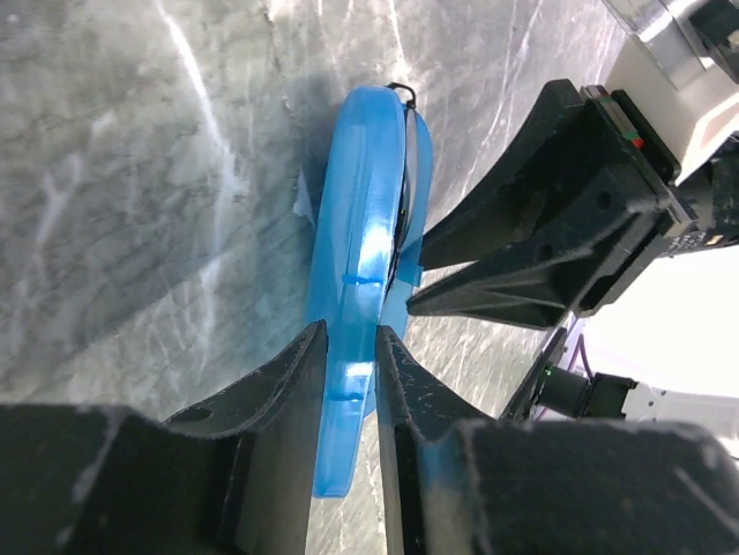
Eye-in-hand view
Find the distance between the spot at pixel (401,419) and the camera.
2.9 in
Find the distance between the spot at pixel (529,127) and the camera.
8.2 in
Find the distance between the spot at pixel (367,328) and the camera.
6.5 in
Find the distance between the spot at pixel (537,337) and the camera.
24.2 in
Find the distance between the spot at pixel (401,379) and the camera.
3.7 in
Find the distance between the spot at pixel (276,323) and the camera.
8.1 in
